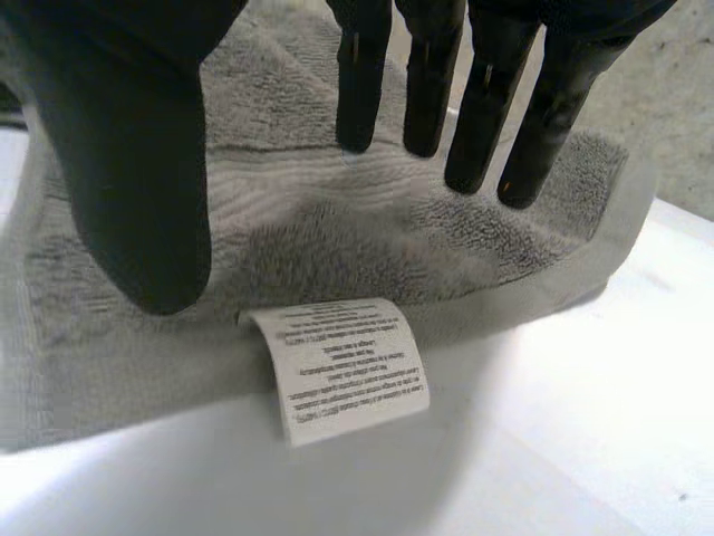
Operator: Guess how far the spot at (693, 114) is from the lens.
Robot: around 500 mm
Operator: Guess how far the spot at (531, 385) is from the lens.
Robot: around 150 mm
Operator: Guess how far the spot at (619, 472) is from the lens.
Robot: around 130 mm
